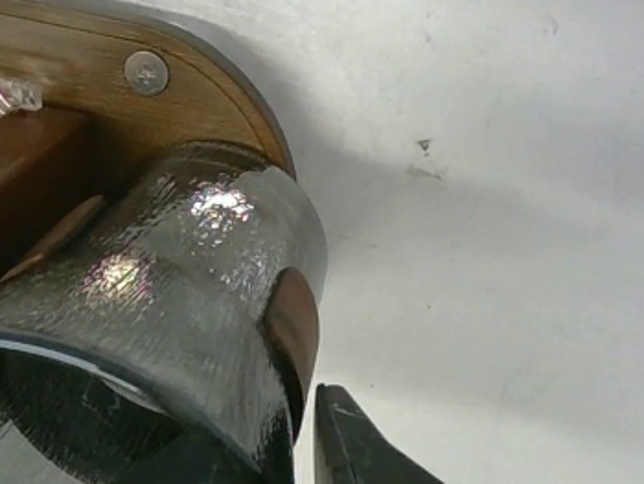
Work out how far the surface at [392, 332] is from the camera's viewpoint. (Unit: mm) 244
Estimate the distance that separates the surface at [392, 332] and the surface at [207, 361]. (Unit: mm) 146
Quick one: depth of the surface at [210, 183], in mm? 164
